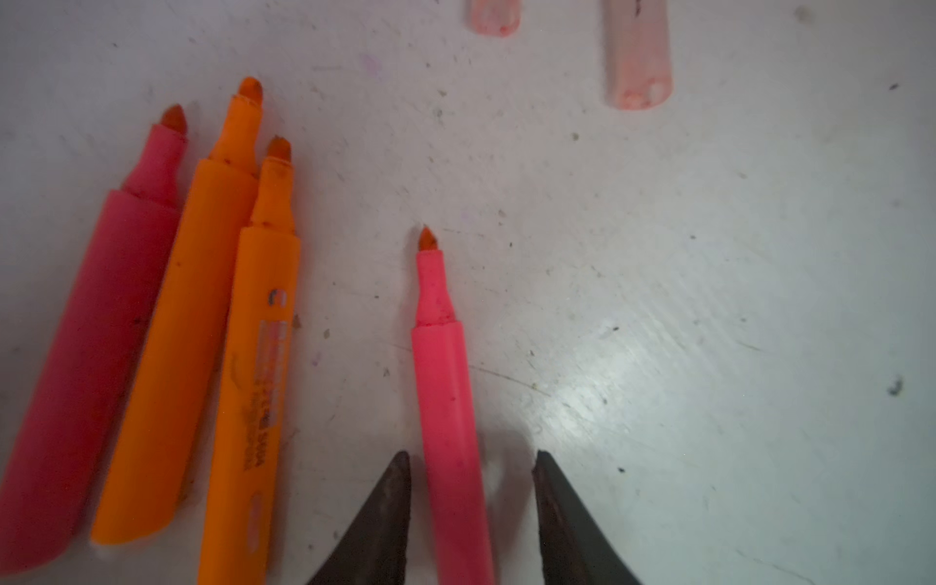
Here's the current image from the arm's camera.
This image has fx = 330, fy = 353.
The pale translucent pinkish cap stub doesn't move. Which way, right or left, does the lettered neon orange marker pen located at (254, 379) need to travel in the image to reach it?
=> Right.
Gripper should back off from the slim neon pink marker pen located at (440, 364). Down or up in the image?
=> Down.
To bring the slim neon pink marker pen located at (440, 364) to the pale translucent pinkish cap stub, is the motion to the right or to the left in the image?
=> Right.
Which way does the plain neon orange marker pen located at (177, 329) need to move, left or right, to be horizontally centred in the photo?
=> Right.
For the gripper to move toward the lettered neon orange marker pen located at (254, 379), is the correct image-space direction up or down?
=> Up.
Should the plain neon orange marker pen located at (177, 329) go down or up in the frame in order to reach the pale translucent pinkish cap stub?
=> Up.
